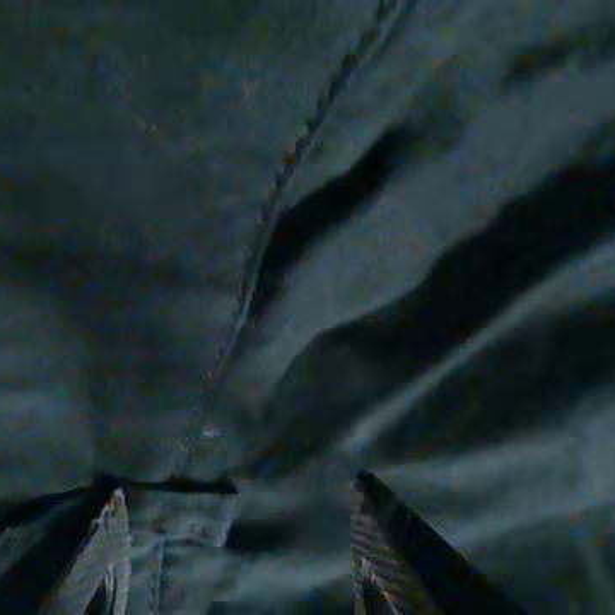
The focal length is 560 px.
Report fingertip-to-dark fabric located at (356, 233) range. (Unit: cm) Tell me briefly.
Around 5.1 cm, I'd say.
